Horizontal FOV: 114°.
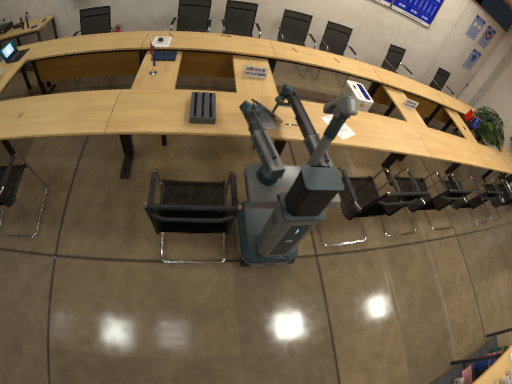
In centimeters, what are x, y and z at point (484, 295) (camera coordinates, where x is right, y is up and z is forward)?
(327.5, -148.4, 244.4)

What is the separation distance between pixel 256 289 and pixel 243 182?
3.506 feet

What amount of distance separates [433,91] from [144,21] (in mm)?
5187

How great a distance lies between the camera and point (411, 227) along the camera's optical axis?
2.773 m

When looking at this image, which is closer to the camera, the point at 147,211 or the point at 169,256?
the point at 147,211

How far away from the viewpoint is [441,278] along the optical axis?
2.460 meters

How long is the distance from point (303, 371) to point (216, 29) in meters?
4.754

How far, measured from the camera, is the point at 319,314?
6.599 feet

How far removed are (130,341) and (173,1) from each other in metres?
4.434

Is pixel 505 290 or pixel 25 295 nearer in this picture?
pixel 25 295

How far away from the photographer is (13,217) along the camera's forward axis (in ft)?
5.775

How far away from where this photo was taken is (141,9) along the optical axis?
10.245ft

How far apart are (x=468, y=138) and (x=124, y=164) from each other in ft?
16.678

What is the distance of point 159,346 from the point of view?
1610 millimetres

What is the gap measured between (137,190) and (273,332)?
69.20 inches

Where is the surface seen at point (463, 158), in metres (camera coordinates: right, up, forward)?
(2.794, 0.451, 2.662)

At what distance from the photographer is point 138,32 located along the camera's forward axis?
2558mm

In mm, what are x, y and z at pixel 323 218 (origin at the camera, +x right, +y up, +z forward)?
(390, -153, 1449)

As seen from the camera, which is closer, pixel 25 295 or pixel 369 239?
pixel 25 295

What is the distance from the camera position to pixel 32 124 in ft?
5.002

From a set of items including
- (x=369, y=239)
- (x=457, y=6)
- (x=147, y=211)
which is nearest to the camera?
(x=147, y=211)

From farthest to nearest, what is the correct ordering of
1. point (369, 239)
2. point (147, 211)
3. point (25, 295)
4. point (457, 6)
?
point (457, 6) → point (369, 239) → point (25, 295) → point (147, 211)

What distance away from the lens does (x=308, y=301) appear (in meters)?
2.060
